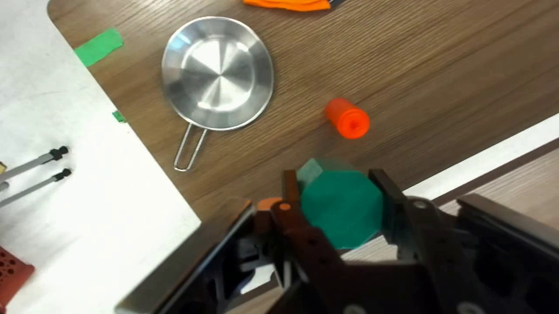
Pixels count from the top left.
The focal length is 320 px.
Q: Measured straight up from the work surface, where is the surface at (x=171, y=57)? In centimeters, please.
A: 1.7 cm
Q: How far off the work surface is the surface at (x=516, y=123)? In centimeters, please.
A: 0.0 cm
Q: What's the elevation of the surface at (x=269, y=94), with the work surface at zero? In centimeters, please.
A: 2.2 cm
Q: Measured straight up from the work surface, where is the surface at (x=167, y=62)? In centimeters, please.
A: 2.0 cm
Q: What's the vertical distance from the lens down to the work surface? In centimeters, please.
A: 43.2 cm
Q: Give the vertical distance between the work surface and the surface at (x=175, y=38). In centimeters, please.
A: 2.0 cm
